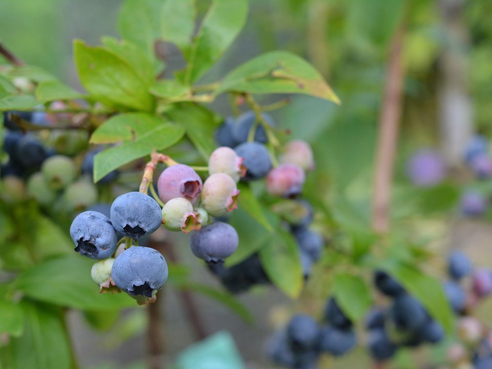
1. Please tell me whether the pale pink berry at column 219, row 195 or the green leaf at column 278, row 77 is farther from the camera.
The green leaf is further away.
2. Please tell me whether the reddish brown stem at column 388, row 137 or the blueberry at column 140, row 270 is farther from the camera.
The reddish brown stem is further away.
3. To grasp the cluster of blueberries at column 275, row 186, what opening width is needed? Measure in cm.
Around 3.4 cm, I'd say.
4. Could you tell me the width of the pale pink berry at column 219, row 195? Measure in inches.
Roughly 0.5 in.
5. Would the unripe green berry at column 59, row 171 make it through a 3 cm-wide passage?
yep
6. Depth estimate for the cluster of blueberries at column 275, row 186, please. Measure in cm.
It's roughly 26.3 cm from the lens.
